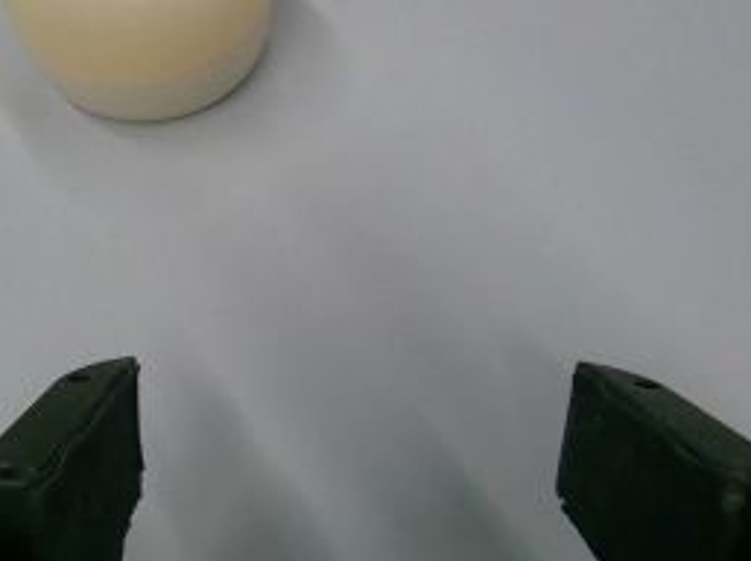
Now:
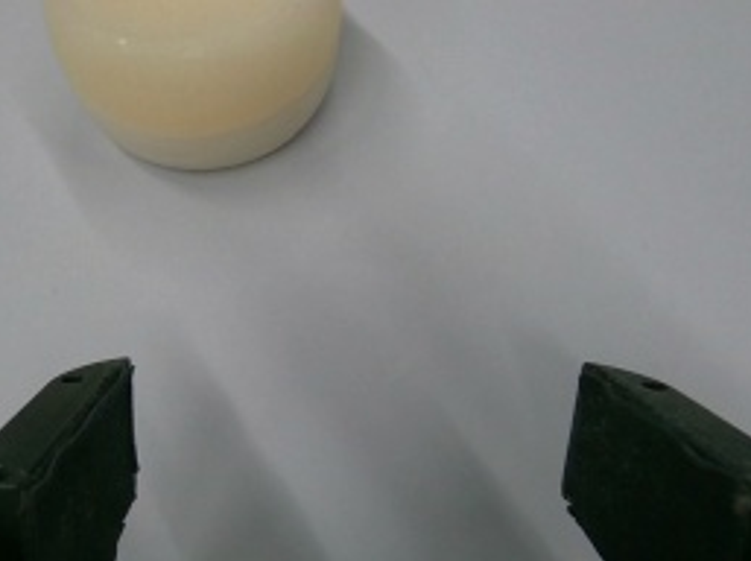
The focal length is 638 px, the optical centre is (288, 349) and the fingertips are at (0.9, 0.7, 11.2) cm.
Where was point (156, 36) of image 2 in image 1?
out of view
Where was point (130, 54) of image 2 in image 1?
[73, 2]
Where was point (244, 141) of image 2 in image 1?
[185, 90]
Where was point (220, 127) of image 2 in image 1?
[161, 74]
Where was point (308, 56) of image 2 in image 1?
[243, 5]
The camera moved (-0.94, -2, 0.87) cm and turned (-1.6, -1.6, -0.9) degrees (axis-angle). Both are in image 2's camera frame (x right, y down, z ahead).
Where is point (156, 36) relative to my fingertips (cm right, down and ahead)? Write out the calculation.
In image 1: out of view, so can't triangulate
Depth by eye ~ 12.2 cm
Right of the camera = (x - centre x) * depth / focal length = (156 - 288) * 12.2 / 638 = -2.5 cm
Down from the camera = (y - centre y) * depth / focal length = (36 - 349) * 12.2 / 638 = -6.0 cm
From the fingertips = (right, down, depth) - fingertips = (-2.5, -6.0, 12.2) - (0.9, 0.7, 11.2) = (-3.4, -6.7, 1.0) cm
Would the fingertips close on that exact spot? no
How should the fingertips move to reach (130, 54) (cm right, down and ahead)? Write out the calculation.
In image 1: (73, 2)
Lens distortion: small
With the camera's turn undone = (73, 2) rotated by (1.6, 1.6, 0.9) degrees = (95, -21)
Shift in y = -21 - 54 = -75 px
Pixels from centre = -21 - 349 = -370 px
Depth = (focal length * move down - pixels from centre * move ahead) / shift = (638 * (-2) - (-370) * 0.87) / (-75) = (-1276 - (-321.9)) / (-75) = -954.1 / (-75) = 12.7 cm
Right of the camera = (x - centre x) * depth / focal length = (130 - 288) * 12.7 / 638 = -3.1 cm
Down from the camera = (y - centre y) * depth / focal length = (54 - 349) * 12.7 / 638 = -5.9 cm
From the fingertips = (right, down, depth) - fingertips = (-3.1, -5.9, 12.7) - (0.9, 0.7, 11.2) = (-4.0, -6.6, 1.5) cm
Would the fingertips close on that exact spot? no
